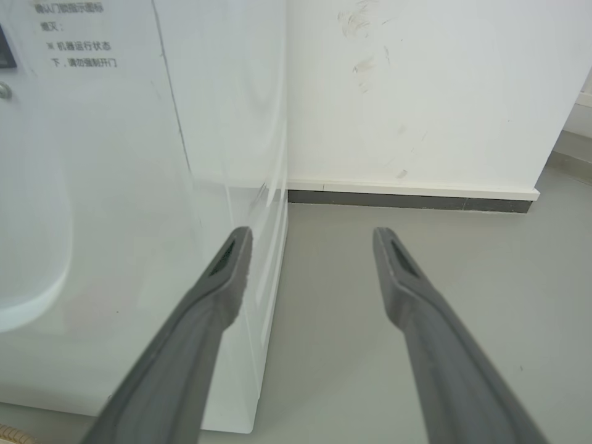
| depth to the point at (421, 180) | 31.8 inches |
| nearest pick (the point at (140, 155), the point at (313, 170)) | the point at (140, 155) |
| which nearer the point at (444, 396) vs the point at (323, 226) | the point at (444, 396) |
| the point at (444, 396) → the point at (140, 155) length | 6.4 inches |
